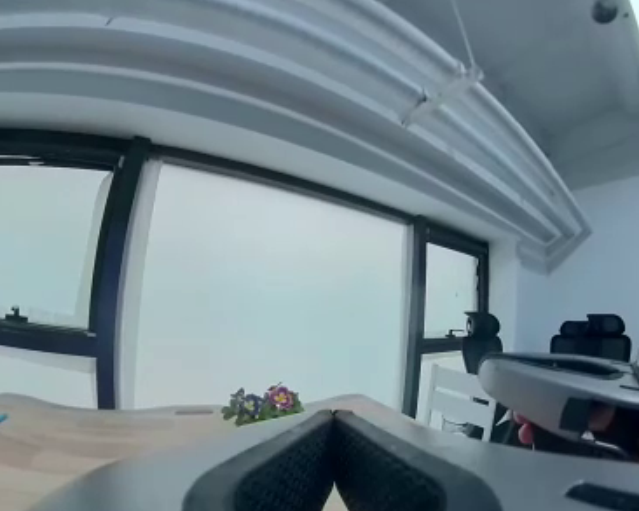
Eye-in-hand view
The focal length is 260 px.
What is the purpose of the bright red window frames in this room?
The window frames are not bright red but black or very dark in colour, and they hold the window panes.
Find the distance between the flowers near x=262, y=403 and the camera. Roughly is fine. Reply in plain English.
The camera is separated from the flowers near x=262, y=403 by 0.6 m.
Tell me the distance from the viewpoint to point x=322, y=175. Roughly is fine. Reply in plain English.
The distance from the camera to point x=322, y=175 is 1.3 m.
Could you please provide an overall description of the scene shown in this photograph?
The photograph shows an indoor room with dark-framed windows, viewed through a wide-angle lens above a pale wooden surface. Small flowers are visible beyond the dark gripper at the bottom of the frame, and black chairs with headrests stand on the right. Large pale pipes or ducts run beneath the ceiling.
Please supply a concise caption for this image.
Gripper view of flowers beside office windows
